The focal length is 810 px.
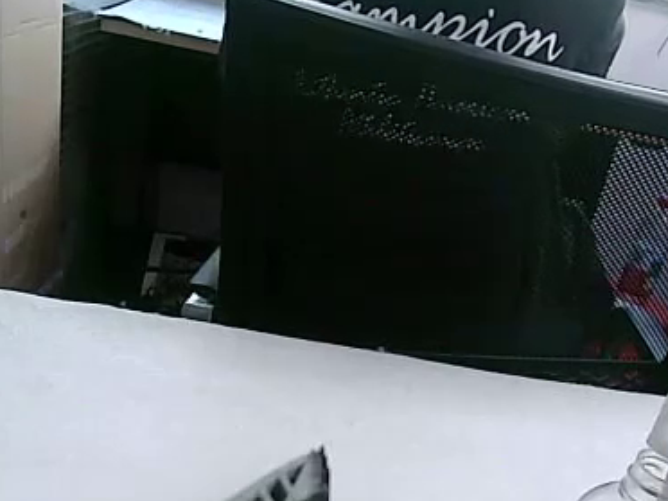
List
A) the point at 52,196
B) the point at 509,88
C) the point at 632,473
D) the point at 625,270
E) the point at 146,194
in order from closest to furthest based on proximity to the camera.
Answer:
the point at 632,473, the point at 509,88, the point at 625,270, the point at 52,196, the point at 146,194

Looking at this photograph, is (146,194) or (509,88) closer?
(509,88)

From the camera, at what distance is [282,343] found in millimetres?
498

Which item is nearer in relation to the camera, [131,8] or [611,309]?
[611,309]

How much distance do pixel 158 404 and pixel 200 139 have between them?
1.646m

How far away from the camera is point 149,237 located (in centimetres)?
211.7

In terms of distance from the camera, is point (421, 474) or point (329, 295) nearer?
point (421, 474)

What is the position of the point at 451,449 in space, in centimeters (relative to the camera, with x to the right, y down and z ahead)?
(6.2, 10.6, 42.1)

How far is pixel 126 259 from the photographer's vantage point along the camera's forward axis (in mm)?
2007

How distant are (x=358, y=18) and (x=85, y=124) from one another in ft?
3.942

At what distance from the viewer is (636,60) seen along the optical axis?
2.172 meters

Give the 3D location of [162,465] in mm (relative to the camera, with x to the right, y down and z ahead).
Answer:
(-79, 100, 377)

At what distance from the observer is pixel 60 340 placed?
46.6 cm

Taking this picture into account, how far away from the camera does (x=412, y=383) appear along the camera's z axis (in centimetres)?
47.6

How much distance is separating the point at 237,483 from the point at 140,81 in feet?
5.491

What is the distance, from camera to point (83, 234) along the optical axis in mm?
1689

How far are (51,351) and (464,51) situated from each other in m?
0.300

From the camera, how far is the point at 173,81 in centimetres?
195.6

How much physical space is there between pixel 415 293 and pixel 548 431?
22.3cm

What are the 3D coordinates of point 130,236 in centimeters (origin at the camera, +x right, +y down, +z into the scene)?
(-49.0, -3.3, 200.6)

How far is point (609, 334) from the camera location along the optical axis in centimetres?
67.8

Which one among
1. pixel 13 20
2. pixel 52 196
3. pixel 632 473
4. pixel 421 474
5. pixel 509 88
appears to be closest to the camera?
pixel 632 473

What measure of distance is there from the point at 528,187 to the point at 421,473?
252mm
